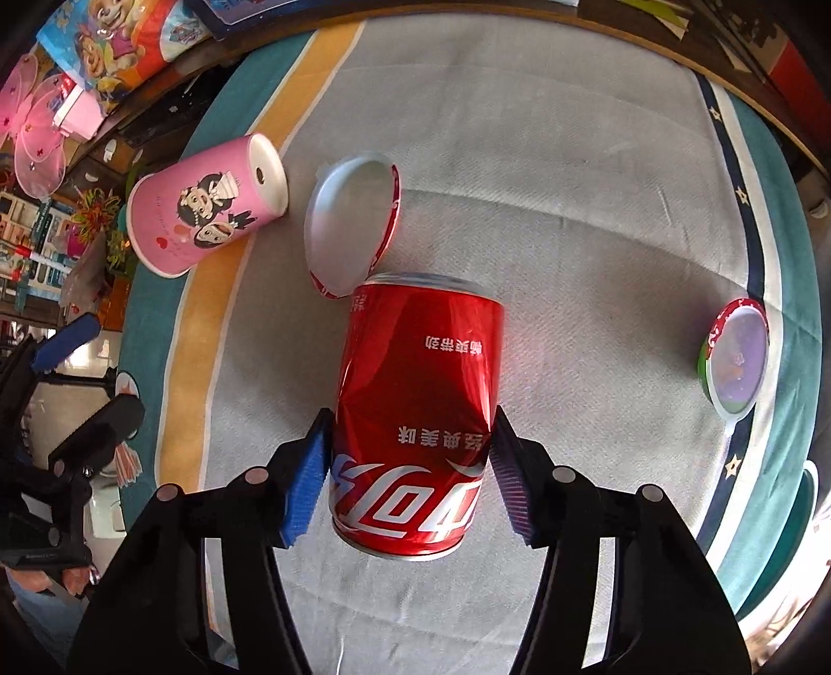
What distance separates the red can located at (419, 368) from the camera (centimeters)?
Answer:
Roughly 9.5 cm.
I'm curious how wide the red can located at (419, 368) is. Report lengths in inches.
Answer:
2.0 in, roughly.
